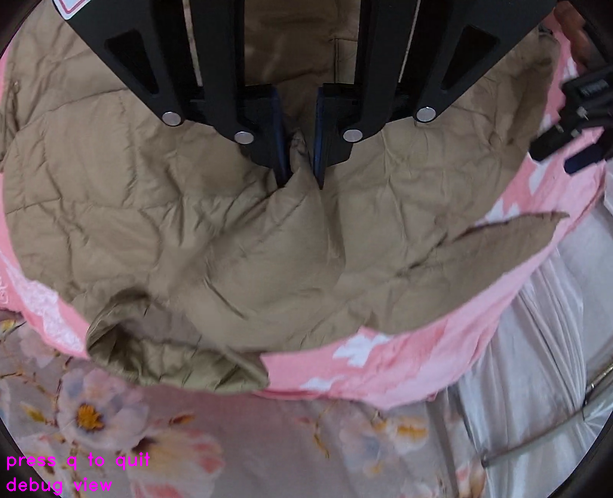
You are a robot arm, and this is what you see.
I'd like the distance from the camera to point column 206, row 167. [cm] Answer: 13.8 cm
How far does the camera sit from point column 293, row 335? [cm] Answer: 29.1 cm
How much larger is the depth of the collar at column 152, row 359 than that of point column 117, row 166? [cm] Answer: 12.2 cm
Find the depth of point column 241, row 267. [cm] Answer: 12.2 cm
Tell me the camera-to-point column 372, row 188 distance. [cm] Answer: 17.1 cm
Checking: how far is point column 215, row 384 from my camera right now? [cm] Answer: 26.8 cm
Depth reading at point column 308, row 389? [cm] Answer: 47.1 cm
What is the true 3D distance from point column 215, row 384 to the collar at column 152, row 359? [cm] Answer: 9.6 cm
